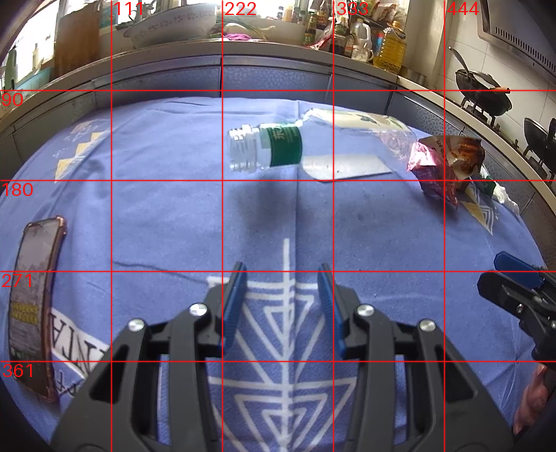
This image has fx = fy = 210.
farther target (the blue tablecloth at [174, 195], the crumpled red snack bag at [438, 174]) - The crumpled red snack bag
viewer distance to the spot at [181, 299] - 111 millimetres
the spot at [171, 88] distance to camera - 442 millimetres
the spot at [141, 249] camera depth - 127 millimetres
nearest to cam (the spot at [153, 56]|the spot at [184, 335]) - The spot at [184, 335]
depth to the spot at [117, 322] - 90 millimetres
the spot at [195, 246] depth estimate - 136 millimetres
